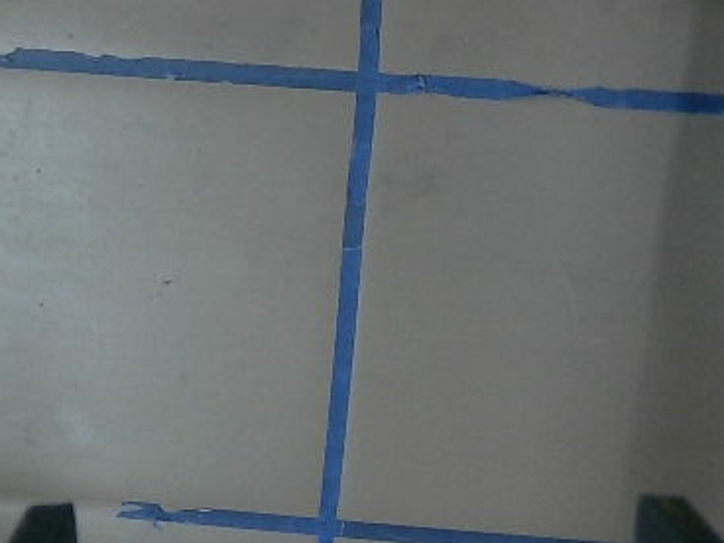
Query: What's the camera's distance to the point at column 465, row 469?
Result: Roughly 501mm.
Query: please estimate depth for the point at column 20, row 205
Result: Roughly 453mm.
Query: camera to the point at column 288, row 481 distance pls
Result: Roughly 500mm.
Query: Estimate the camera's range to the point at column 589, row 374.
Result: Roughly 487mm.
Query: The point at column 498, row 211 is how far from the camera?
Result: Roughly 461mm.
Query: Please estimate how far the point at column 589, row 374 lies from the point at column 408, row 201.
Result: Roughly 131mm.
